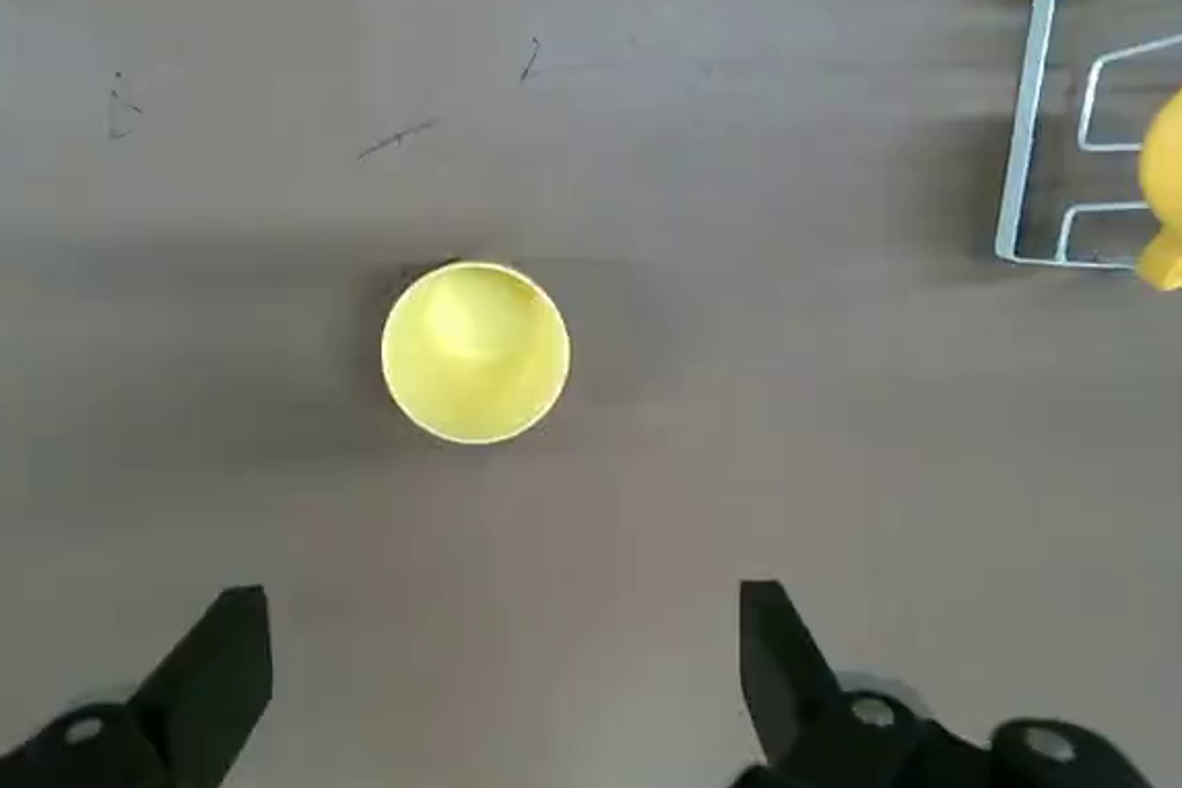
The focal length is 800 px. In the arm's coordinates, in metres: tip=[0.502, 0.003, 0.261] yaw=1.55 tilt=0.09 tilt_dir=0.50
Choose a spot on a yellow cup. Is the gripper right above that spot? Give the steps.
Yellow cup: at (475, 351)
Where the gripper would land: (517, 332)
Offset right in the picture ≈ -0.021 m
Offset up in the picture ≈ -0.010 m
Picture right, in the arm's axes = (cos(yaw), sin(yaw)) = (cos(1.55), sin(1.55)) = (0.021, 1.000)
Picture up, in the arm's axes = (-sin(yaw), cos(yaw)) = (-1.000, 0.021)
Move = offset right × picture right + offset up × picture up = -0.021 × (0.021, 1.000) + (-0.010) × (-1.000, 0.021) = (0.010, -0.021) m
Target = tip + move = (0.502, 0.003) + (0.010, -0.021) = (0.512, -0.018) m
Length of the move = √(0.010² + (-0.021)²) = 0.023 m
Lined up (within 0.02 m)? 0.023 ≥ 0.02, so no
